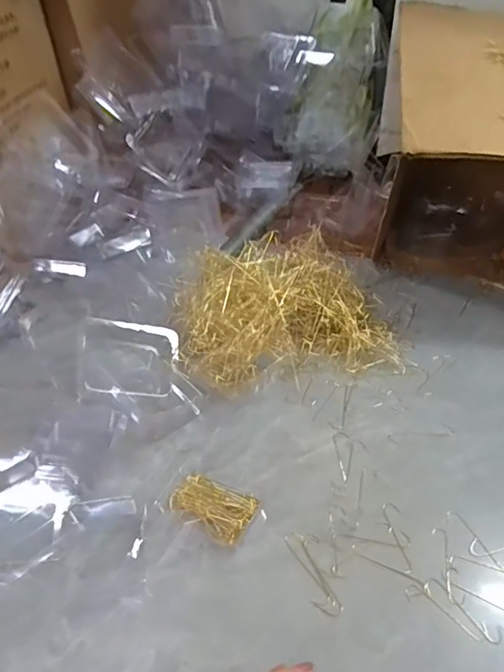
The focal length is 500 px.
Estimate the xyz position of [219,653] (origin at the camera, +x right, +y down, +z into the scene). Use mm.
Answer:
(-24, 220, 315)

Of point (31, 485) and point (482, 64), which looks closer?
point (31, 485)

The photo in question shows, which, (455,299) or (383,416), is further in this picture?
(455,299)

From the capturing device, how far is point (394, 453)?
0.436 meters

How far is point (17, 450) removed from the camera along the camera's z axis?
455 mm

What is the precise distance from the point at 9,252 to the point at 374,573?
1.681 ft

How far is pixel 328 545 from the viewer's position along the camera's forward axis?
369 millimetres

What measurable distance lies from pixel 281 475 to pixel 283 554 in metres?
0.075

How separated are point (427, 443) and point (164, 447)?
245 millimetres

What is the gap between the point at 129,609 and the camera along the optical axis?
1.124ft

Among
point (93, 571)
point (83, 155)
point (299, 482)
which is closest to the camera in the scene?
point (93, 571)

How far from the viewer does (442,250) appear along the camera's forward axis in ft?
2.272

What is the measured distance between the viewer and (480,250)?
68.8 cm

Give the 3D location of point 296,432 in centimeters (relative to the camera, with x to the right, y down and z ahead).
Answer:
(4.3, 9.4, 46.3)

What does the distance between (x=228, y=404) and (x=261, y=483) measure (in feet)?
0.304

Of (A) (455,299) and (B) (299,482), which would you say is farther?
(A) (455,299)

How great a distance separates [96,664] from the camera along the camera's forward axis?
314mm

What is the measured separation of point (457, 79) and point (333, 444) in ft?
1.335

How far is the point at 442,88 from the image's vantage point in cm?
54.8

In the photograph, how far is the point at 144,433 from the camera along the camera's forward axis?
46.8cm

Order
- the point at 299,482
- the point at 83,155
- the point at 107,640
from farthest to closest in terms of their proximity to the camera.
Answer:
the point at 83,155 > the point at 299,482 > the point at 107,640

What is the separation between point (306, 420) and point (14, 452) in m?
0.263

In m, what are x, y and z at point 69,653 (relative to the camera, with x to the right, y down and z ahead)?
(-0.125, 0.218, 0.322)
